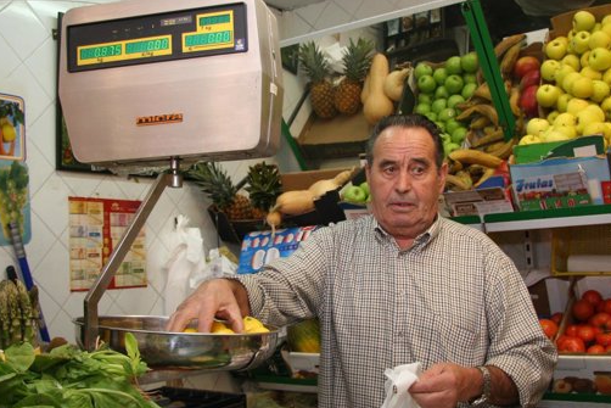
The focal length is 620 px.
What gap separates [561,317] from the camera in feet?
10.3

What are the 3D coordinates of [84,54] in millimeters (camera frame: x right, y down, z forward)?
(-526, -356, 1487)

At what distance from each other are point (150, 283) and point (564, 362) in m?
2.21

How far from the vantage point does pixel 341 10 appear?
15.6 ft

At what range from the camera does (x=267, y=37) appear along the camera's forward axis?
146cm

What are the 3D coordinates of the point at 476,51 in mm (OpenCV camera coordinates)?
(905, -805, 3301)

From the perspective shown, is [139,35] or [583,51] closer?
[139,35]

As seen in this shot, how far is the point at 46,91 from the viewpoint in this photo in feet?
10.2

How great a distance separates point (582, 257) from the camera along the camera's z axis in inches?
125

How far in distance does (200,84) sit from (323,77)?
2.63m

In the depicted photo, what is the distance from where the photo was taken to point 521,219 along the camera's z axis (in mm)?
2805

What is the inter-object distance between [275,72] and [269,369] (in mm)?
2306

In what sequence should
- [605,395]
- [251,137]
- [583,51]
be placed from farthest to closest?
[583,51]
[605,395]
[251,137]

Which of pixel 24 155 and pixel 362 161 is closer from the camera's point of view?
pixel 24 155

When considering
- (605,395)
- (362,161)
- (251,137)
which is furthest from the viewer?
(362,161)

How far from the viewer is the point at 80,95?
1488mm

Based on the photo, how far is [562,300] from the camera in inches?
130

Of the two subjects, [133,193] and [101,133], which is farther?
[133,193]

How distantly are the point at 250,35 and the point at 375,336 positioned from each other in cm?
118

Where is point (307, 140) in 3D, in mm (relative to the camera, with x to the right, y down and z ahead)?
(12, -422, 4158)

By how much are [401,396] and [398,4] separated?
3638 mm

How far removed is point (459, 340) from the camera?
2058mm

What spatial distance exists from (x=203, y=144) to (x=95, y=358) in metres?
0.57
